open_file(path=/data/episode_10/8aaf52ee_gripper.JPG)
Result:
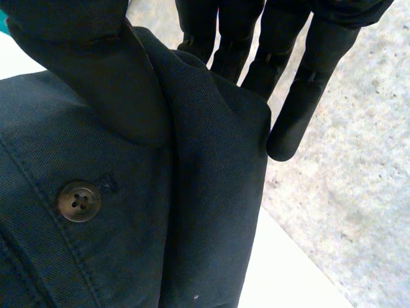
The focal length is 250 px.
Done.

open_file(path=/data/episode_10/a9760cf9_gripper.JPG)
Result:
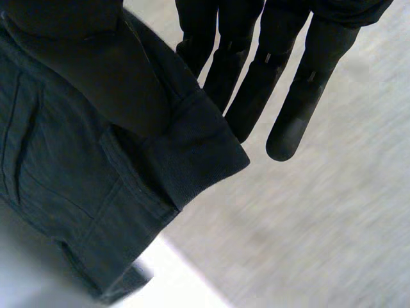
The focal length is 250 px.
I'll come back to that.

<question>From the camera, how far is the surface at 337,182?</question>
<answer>It's about 51.2 centimeters away.</answer>
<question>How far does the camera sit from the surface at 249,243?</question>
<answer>Somewhere near 53.7 centimeters.</answer>
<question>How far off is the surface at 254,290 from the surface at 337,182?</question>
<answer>Roughly 28.4 centimeters in a straight line.</answer>
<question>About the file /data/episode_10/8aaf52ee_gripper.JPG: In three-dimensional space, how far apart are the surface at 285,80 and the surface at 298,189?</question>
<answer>About 27.7 centimeters apart.</answer>
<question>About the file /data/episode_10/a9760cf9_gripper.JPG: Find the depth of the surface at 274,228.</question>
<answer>Depth: 52.9 centimeters.</answer>
